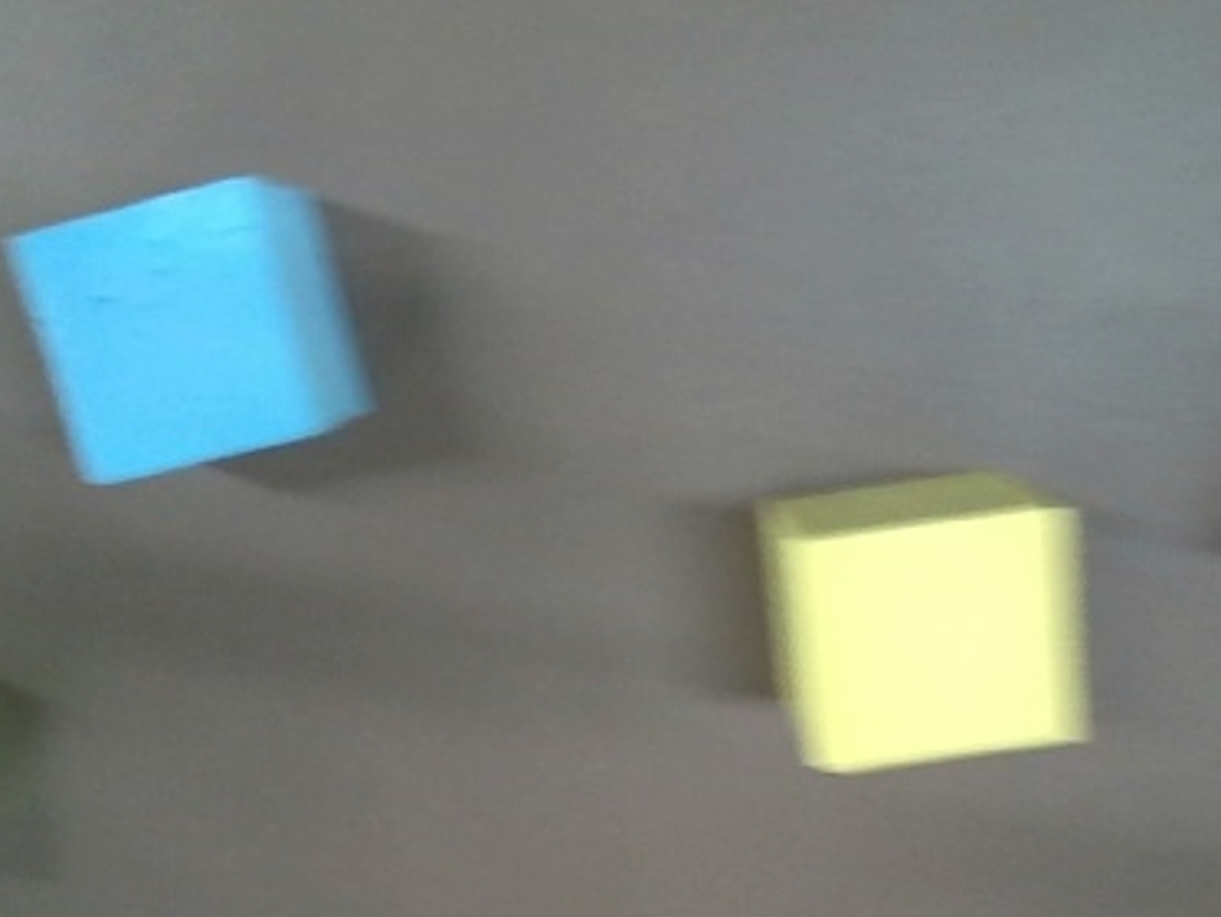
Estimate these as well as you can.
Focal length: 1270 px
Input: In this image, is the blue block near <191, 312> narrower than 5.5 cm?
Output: no
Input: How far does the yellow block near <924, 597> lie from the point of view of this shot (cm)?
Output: Roughly 30.4 cm.
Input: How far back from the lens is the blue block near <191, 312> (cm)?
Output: The depth is 29.8 cm.
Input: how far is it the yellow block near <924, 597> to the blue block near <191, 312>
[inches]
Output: roughly 7.4 in
